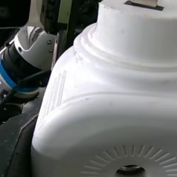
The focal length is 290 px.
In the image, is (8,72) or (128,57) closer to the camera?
(128,57)

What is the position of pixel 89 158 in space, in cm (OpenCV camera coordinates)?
(0.0, 1.8, 7.4)

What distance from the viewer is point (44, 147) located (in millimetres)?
72

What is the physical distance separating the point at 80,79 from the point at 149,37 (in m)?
0.020

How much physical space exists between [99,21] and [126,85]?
2.0 centimetres

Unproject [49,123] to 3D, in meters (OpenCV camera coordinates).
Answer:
(-0.009, 0.008, 0.070)

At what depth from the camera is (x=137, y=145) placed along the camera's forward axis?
7.2cm

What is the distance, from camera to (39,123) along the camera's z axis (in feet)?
0.244

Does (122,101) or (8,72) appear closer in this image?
(122,101)

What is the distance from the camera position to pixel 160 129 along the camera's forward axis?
0.223 ft

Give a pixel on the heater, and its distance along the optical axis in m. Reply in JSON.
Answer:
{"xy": [135, 152], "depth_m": 0.074}

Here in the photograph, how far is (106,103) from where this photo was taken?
0.067m

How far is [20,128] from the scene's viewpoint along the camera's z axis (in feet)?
0.264

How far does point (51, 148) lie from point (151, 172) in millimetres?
29

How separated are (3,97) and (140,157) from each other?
314 mm

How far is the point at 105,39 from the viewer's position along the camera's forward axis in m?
0.075

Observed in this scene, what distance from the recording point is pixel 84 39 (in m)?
0.084
